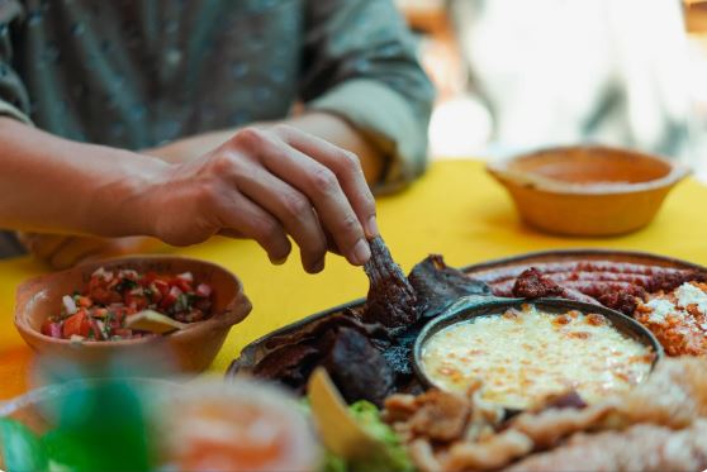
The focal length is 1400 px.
What's the distance from my viewpoint to the orange clay bowl near (150,349)?
~78.8 centimetres

Check the photo: how much farther is the yellow ceramic bowl near (588,189) than the bowl of pico de gallo near (132,311)?
~20.8 centimetres

Where along the depth axis is the black cast iron skillet, counting from the camera?
~82.0 centimetres

how far between the black cast iron skillet near (545,305) and the bowl of pico de gallo near (132,311)
~24.8 centimetres

Going by depth from the camera, is the spot at (528,206) the nearer one relative to the melted cheese?
no

